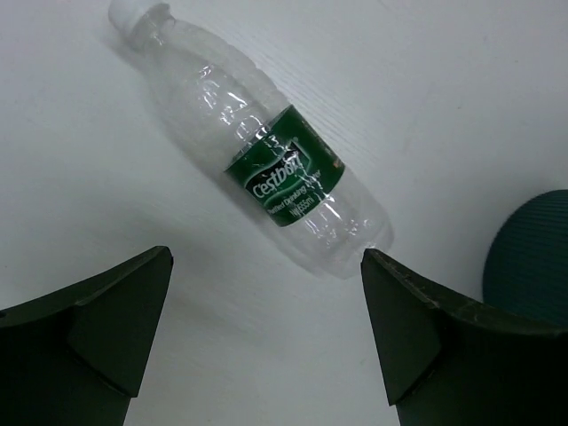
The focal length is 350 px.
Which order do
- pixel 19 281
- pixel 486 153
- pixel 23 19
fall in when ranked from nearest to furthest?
pixel 23 19 < pixel 19 281 < pixel 486 153

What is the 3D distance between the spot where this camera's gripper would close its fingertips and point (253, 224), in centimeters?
12.6

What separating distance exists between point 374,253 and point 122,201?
19.1 centimetres

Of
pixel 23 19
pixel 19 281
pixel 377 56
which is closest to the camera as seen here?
pixel 23 19

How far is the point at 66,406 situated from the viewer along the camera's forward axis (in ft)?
0.259

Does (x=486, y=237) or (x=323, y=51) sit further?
(x=486, y=237)

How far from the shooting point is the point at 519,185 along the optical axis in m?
0.321

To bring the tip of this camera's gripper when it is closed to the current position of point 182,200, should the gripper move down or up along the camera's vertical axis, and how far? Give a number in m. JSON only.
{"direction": "up", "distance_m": 0.029}

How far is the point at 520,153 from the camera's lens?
0.316 meters

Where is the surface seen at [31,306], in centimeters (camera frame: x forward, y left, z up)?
(8.2, 5.9, -2.2)

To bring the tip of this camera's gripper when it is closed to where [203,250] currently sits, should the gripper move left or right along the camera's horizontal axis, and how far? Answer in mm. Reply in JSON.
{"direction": "left", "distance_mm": 51}

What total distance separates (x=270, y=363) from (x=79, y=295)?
9.22 inches

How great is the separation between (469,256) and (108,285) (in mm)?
318

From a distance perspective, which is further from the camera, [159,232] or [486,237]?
[486,237]

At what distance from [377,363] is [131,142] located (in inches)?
11.01

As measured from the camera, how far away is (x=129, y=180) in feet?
0.822

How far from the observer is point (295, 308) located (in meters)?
0.292

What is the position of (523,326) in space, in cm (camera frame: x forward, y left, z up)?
(6.8, -4.9, -2.2)

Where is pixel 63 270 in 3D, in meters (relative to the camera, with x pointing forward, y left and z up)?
(0.250, 0.155, -0.039)

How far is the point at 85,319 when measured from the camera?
85mm

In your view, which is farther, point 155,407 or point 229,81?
point 155,407

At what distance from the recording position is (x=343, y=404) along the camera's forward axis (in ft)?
1.037

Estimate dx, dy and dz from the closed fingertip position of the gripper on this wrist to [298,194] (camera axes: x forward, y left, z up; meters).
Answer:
(0.068, -0.019, 0.030)

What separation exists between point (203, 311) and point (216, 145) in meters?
0.131

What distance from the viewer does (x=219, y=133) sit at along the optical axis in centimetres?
23.4

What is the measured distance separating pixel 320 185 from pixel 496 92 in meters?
0.205

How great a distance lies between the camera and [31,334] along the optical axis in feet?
0.219
